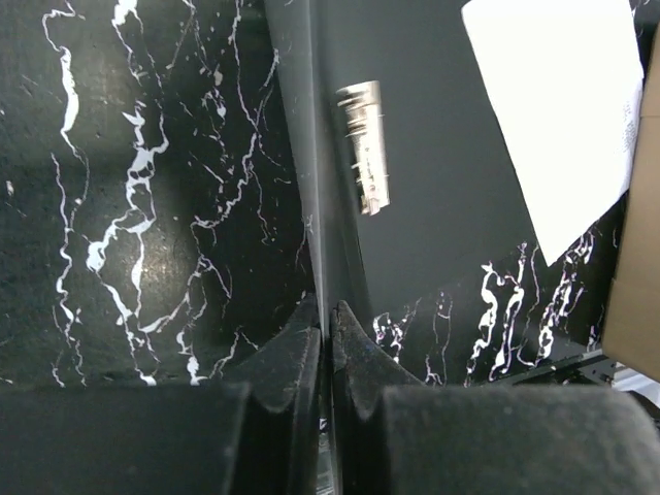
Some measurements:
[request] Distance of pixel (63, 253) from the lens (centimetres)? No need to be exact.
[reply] Roughly 29 centimetres.
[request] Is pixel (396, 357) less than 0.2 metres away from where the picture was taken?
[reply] no
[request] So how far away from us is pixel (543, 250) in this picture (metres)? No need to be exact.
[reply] Around 0.50 metres.
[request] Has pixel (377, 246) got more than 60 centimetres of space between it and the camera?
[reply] no
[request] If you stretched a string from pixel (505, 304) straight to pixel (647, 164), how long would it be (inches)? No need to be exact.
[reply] About 9 inches, straight-line.
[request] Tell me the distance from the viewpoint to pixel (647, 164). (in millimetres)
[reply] About 508 millimetres.
